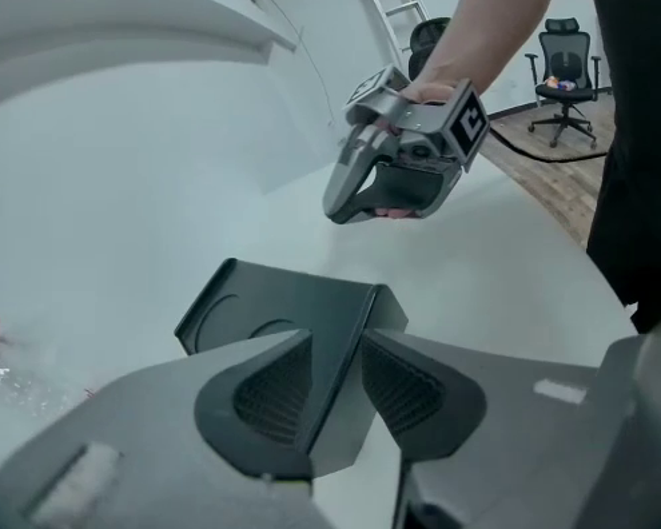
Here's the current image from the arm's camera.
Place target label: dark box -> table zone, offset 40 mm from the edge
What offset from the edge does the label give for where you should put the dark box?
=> 40 mm
Depth to the box at [290, 297], please.
=> roughly 6.9 inches
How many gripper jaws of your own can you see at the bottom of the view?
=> Two jaws
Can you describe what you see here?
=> Your two gripper jaws are at a dark box on a white table, while a person's hand holds another gripper device with black-and-white markers, and an office chair stands on a wooden floor in the background.
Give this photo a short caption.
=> Gripper jaws at a dark box on a white table
